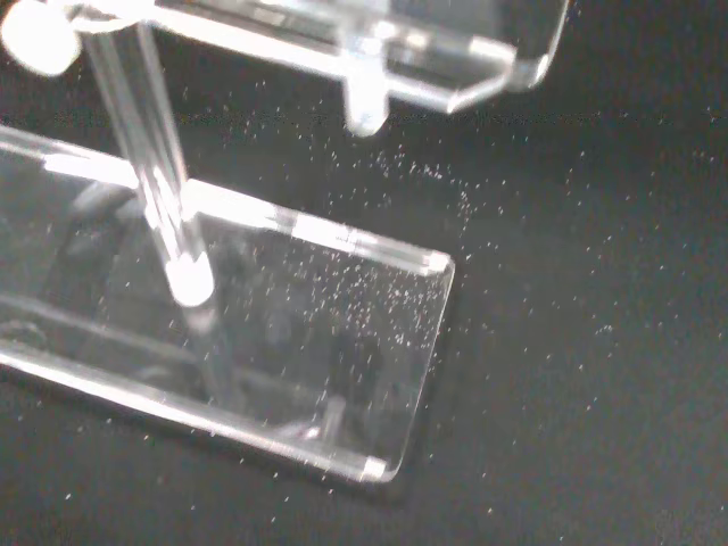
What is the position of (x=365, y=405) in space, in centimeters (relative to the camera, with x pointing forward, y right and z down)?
(26.8, -0.1, 5.1)

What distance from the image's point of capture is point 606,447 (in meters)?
0.266

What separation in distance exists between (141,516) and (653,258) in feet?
0.770

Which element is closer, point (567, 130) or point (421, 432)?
point (421, 432)

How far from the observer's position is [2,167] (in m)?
0.313

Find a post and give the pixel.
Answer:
(152, 159)

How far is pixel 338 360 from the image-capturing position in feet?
0.908

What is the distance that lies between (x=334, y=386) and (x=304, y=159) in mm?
114

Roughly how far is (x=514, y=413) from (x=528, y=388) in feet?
0.040

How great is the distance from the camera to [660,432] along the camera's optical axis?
270mm

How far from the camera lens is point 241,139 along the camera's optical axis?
0.331 metres

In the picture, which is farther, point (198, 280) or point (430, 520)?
point (198, 280)

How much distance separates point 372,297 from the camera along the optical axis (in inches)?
11.46

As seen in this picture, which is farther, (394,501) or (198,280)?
(198,280)

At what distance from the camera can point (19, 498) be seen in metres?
0.244

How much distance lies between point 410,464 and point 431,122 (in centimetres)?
17.1

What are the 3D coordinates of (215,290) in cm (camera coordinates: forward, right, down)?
(28.9, -6.3, 0.7)

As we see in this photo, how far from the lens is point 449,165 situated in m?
0.331
